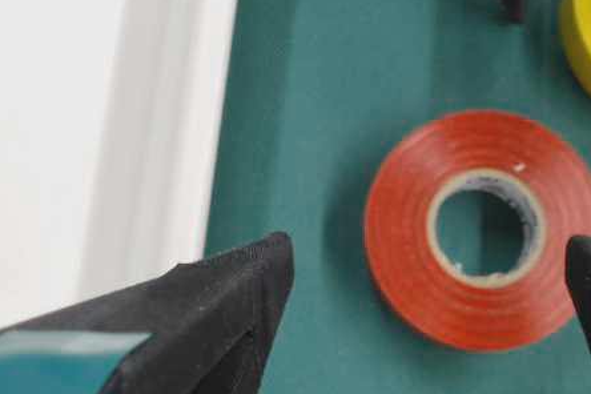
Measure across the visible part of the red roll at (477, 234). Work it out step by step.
Physical span ≈ 7.3 cm
Endpoints: (435, 338), (526, 118)
Span in pixels = √((526 − 435)² + (338 − 118)²) = 238 px
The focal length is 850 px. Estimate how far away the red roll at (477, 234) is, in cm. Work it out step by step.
Depth = focal length × physical span ÷ span in pixels = 850 × 7.3 ÷ 238 = 26.1 cm
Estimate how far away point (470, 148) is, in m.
0.26
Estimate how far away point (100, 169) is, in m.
0.26
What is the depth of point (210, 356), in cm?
12.3
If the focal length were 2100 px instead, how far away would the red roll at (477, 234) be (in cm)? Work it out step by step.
Depth = focal length × physical span ÷ span in pixels = 2100 × 7.3 ÷ 238 = 64.4 cm
